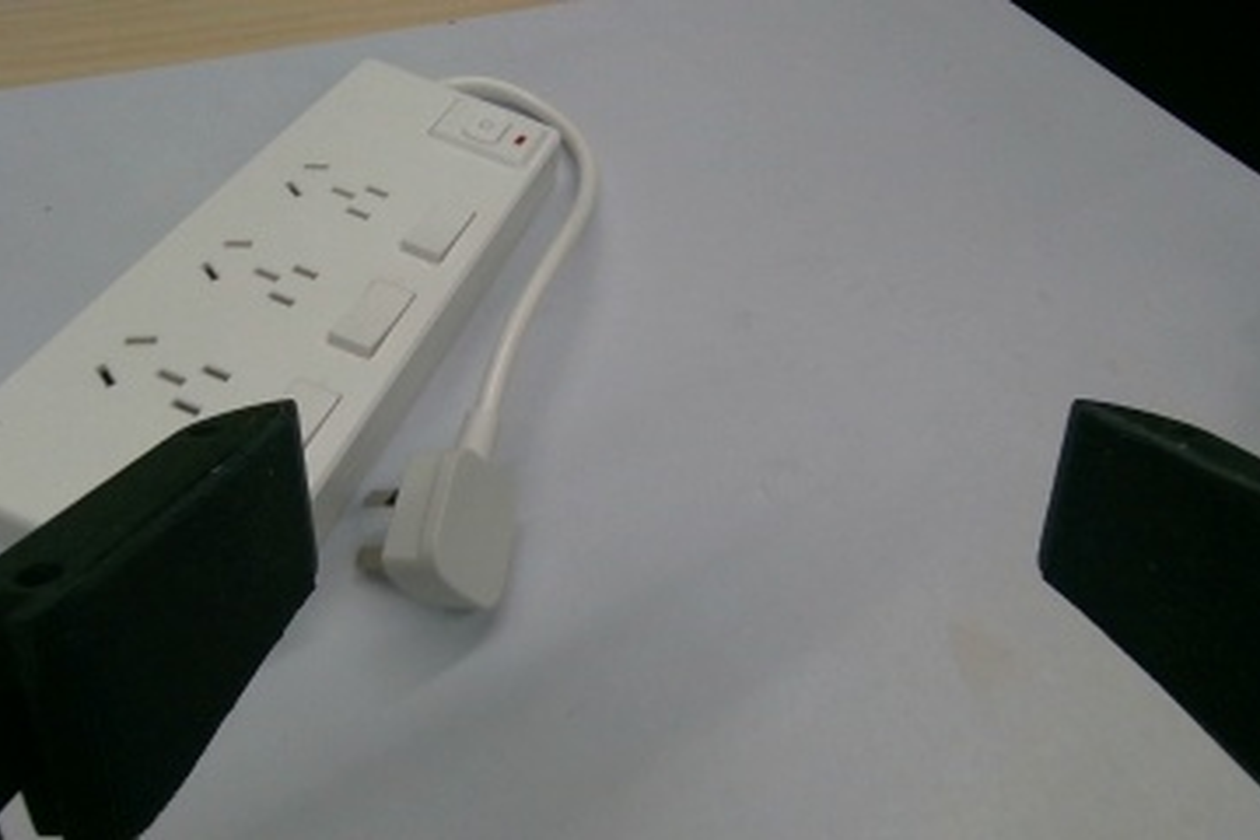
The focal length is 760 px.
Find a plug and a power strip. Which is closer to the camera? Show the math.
Plug: pixel (442, 558), depth ≈ 18.1 cm
Power strip: pixel (299, 299), depth ≈ 22.7 cm
Compare the depths: 18.1 < 22.7
Closer to the camera: plug
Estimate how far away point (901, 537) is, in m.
0.250
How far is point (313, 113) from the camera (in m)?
0.277
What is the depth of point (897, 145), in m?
0.387
